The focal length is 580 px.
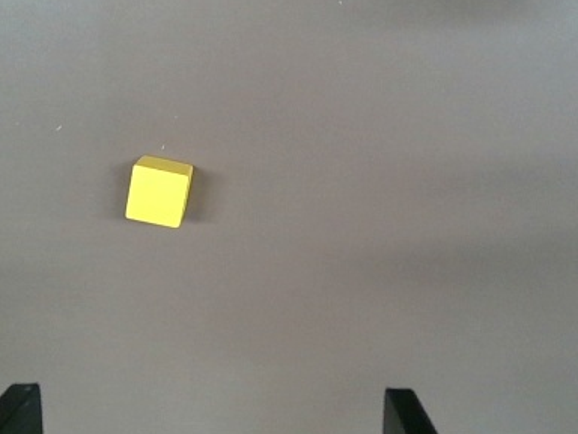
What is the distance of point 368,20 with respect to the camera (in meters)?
0.526

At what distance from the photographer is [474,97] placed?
55.3 centimetres

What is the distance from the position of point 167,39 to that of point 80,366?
1.143ft

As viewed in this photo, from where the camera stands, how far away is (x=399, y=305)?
0.609 meters

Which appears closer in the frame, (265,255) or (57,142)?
(57,142)

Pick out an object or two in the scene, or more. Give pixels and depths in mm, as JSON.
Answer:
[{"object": "block", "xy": [161, 193], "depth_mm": 510}]

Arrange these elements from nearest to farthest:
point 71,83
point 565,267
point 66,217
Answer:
point 71,83 < point 66,217 < point 565,267

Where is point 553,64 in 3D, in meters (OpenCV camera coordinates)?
(0.246, -0.143, 0.549)

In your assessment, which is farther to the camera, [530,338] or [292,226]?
[530,338]

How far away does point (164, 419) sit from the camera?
63.1 cm

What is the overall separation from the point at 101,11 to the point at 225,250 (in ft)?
0.831

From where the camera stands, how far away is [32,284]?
1.894 feet

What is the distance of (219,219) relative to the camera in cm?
57.1

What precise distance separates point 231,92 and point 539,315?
15.41 inches

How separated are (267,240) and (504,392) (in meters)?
0.310

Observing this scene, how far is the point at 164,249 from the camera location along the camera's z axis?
22.68 inches

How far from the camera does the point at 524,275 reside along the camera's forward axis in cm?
60.8

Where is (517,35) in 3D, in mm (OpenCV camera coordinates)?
(209, -167, 539)
